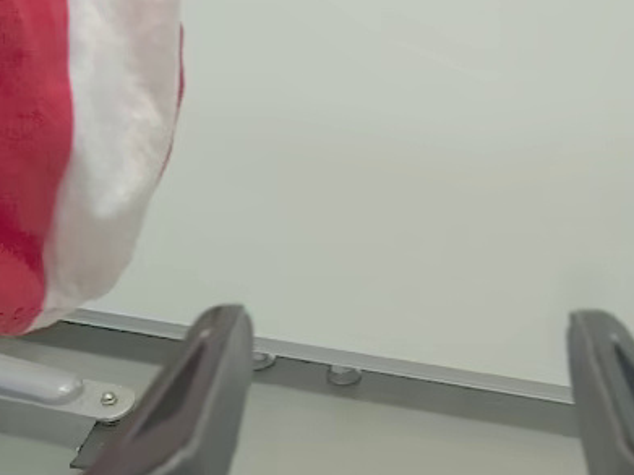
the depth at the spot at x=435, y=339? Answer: 75.9 cm
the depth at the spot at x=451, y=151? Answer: 66.5 cm
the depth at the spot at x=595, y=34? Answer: 58.2 cm
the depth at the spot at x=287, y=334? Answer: 82.0 cm
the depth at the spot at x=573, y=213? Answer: 65.2 cm
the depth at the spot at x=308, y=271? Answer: 77.2 cm
